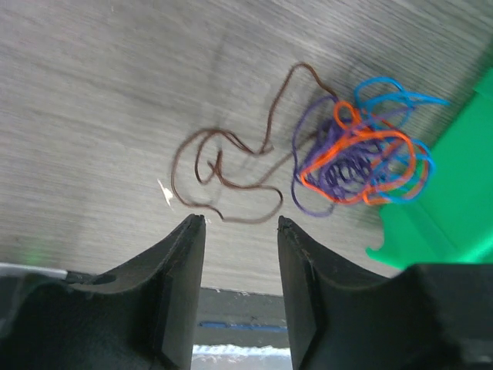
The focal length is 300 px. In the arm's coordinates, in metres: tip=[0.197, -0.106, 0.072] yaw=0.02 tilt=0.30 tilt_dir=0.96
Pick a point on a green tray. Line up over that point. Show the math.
Green tray: pixel (444, 227)
Where the gripper would land: (223, 158)
Offset right in the image ≈ 0.132 m
Offset up in the image ≈ -0.031 m
Image right, in the arm's axes = (cos(yaw), sin(yaw)) = (cos(0.02), sin(0.02)) = (1.000, 0.020)
Image up, in the arm's axes = (-sin(yaw), cos(yaw)) = (-0.020, 1.000)
Move = offset right · image right + offset up · image up = 0.132 · (1.000, 0.020) + (-0.031) · (-0.020, 1.000) = (0.133, -0.028) m
New position = tip + move = (0.197, -0.106) + (0.133, -0.028) = (0.330, -0.134) m
Length of the move = √(0.133² + (-0.028)²) = 0.136 m
Lined up before moving (within 0.02 m)? 0.136 ≥ 0.02, so no
